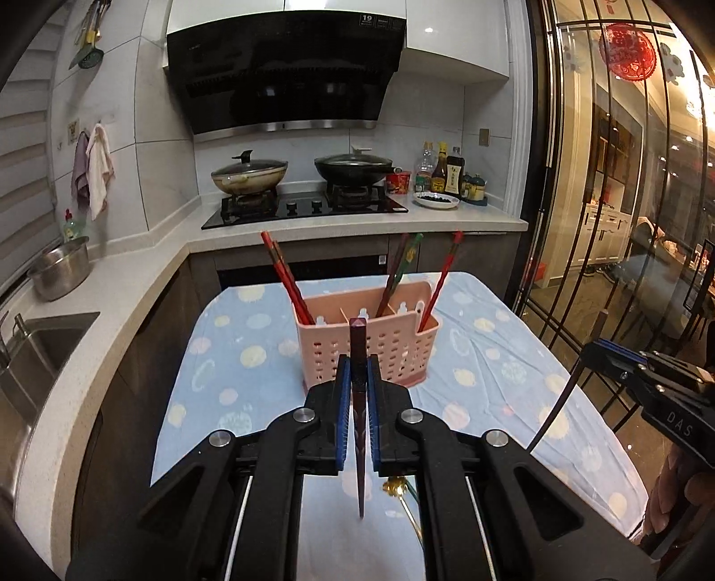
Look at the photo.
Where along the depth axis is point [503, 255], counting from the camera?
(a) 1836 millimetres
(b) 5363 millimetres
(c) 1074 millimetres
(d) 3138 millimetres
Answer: c
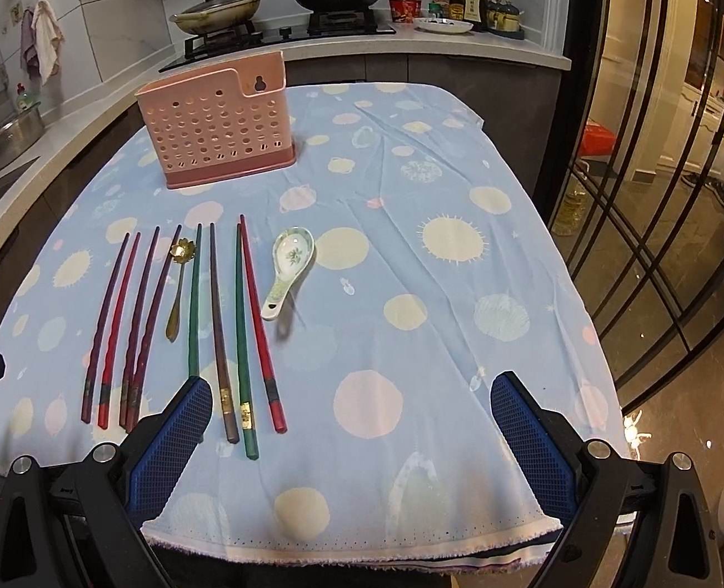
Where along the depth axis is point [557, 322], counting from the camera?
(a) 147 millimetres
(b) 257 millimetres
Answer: b
